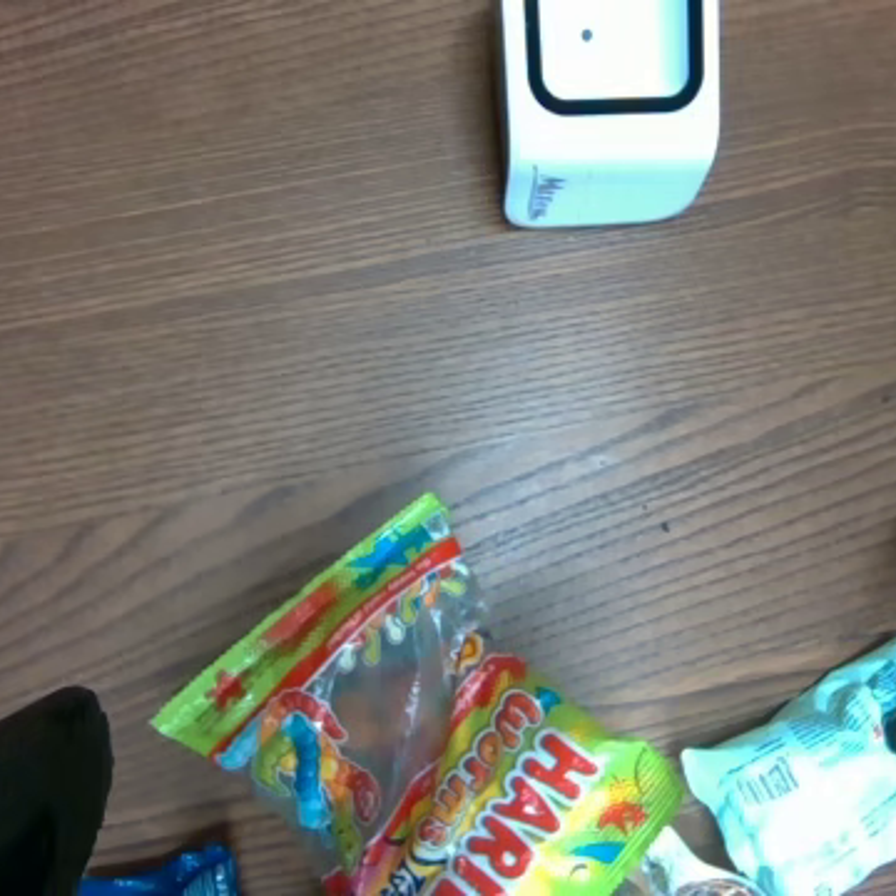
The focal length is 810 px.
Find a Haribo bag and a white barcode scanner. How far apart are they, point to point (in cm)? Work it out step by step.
Haribo bag: at (456, 787), depth ≈ 29.4 cm
White barcode scanner: at (611, 60), depth ≈ 32.3 cm
Gap in the image plane ≈ 28.5 cm
Depth gap = 32.3 - 29.4 = 2.9 cm
Straight-line distance = √(gap in the image plane² + depth gap²) = √(28.5² + 2.9²) = 28.6 cm
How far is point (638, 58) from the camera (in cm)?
32.5
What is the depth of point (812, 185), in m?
0.401
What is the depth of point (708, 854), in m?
0.353
